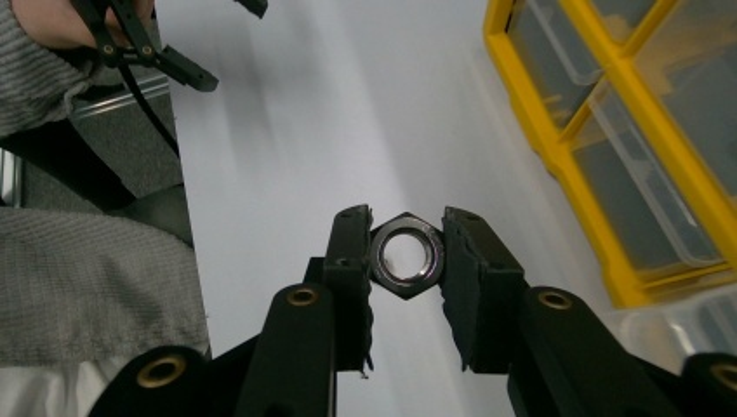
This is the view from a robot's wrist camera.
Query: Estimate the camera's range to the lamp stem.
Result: No lamp stem in view.
